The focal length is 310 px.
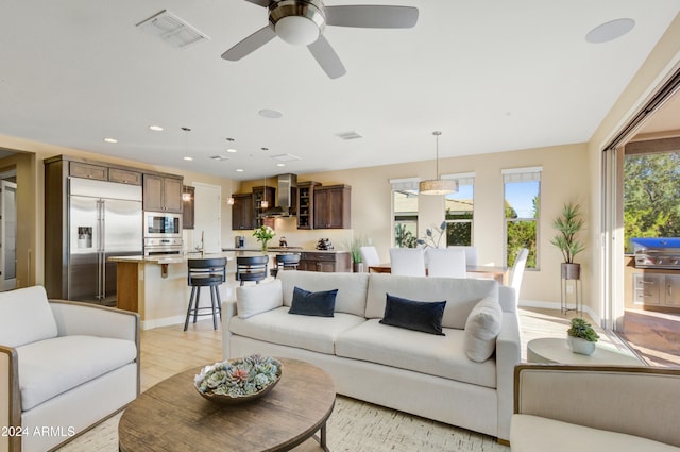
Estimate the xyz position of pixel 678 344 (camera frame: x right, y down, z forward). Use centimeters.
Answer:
(373, 130, 346)

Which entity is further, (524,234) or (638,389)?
(524,234)

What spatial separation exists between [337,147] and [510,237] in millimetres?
3568

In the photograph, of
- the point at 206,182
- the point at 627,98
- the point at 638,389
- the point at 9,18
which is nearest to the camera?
the point at 638,389

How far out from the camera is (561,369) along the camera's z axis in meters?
1.40

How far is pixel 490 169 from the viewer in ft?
19.3

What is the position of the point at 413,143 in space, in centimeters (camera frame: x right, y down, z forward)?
(124, -139, 529)

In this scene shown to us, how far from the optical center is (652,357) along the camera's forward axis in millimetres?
3127

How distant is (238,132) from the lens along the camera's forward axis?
4.72m

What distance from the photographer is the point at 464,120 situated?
4.19m

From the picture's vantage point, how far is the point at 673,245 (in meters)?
4.69

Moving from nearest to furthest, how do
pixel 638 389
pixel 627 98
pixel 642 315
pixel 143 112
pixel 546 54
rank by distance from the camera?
pixel 638 389 < pixel 546 54 < pixel 627 98 < pixel 143 112 < pixel 642 315

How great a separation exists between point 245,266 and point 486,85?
144 inches

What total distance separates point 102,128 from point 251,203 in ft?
13.9

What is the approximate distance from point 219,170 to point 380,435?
274 inches

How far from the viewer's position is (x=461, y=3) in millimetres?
2064

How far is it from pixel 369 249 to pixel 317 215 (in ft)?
8.38

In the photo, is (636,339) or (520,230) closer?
(636,339)

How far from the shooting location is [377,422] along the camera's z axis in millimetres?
2123

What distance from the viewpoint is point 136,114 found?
3955 mm

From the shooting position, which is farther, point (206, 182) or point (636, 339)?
point (206, 182)

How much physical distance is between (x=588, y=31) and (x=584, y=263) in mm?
4085

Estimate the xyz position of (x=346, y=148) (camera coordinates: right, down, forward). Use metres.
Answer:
(0.12, -1.39, 5.61)
